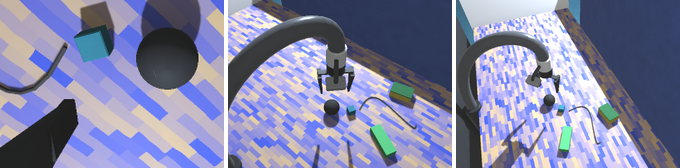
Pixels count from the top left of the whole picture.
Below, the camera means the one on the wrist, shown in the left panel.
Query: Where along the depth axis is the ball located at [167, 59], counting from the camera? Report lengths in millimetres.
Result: 215 mm.
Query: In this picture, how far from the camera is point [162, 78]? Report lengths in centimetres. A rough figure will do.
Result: 22 cm.
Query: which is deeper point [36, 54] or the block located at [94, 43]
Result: Point [36, 54].
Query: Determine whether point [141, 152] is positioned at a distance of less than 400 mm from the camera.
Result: Yes.
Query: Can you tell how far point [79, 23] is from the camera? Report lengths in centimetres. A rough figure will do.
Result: 28 cm.
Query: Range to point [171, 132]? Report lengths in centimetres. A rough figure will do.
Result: 32 cm.
